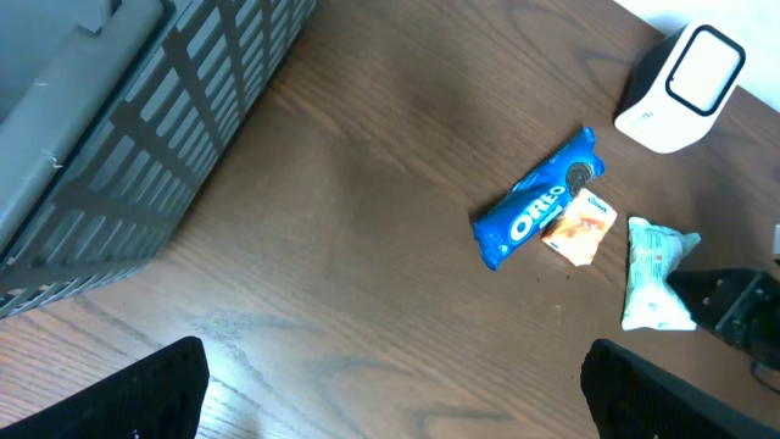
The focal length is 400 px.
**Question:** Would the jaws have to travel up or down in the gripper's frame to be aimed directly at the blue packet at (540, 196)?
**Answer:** Down.

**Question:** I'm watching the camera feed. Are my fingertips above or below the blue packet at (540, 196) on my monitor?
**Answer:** Below.

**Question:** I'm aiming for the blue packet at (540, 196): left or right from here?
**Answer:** Right.

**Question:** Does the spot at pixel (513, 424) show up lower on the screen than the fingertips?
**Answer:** Yes.

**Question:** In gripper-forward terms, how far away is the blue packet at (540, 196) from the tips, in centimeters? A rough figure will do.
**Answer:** 31 centimeters.

